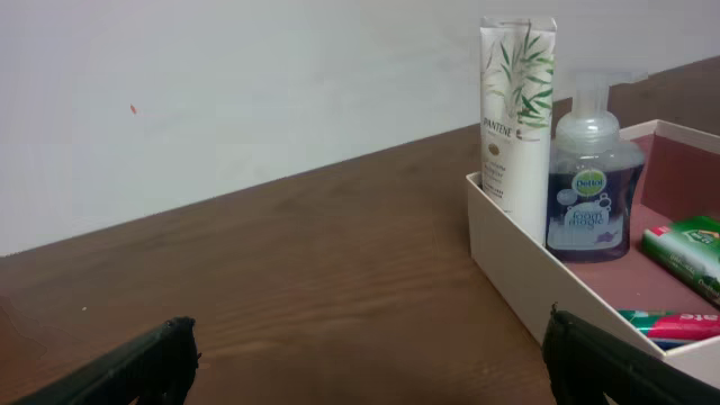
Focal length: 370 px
what's the forward distance to the white tube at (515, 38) from the fingertips along the gripper's axis
178 mm
what's the forward distance to the translucent pump bottle from the fingertips along the gripper's axis
186 mm
how much to move the arm left or right and up or down so it lines up with the white tube
right 95 mm / up 65 mm
